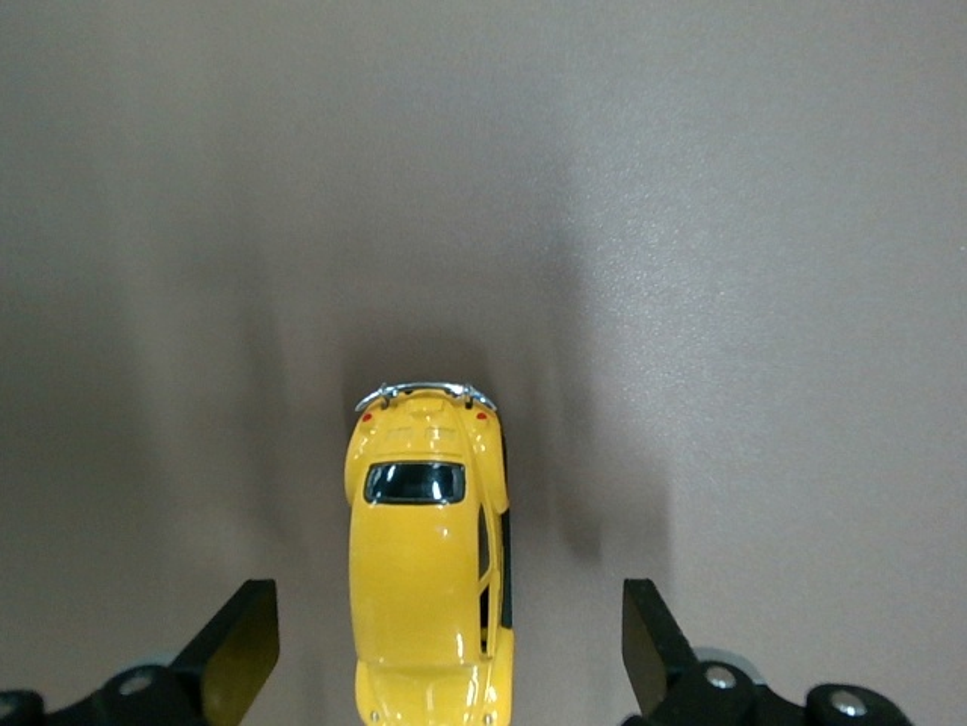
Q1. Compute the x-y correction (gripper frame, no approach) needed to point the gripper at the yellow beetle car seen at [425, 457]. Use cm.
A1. Left by 0.6 cm, up by 4.0 cm.

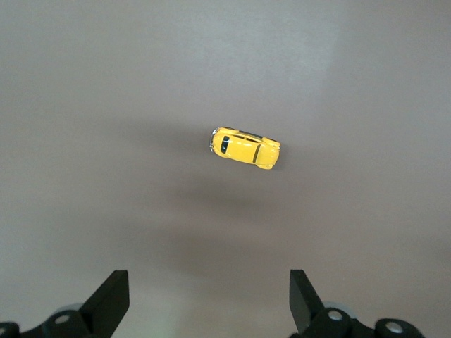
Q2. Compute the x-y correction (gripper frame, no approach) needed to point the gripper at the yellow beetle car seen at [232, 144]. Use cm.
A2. Right by 1.8 cm, up by 8.2 cm.

